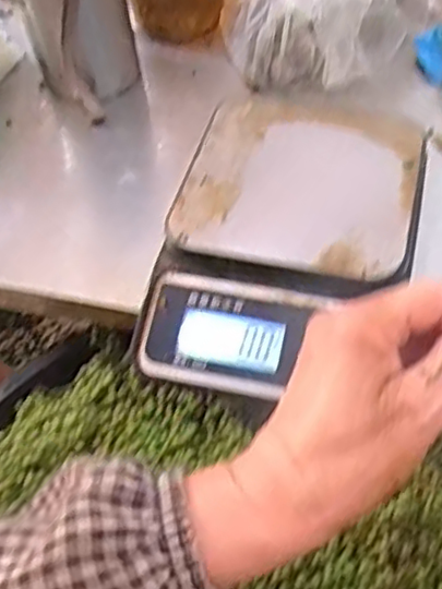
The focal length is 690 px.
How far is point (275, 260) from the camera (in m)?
0.409
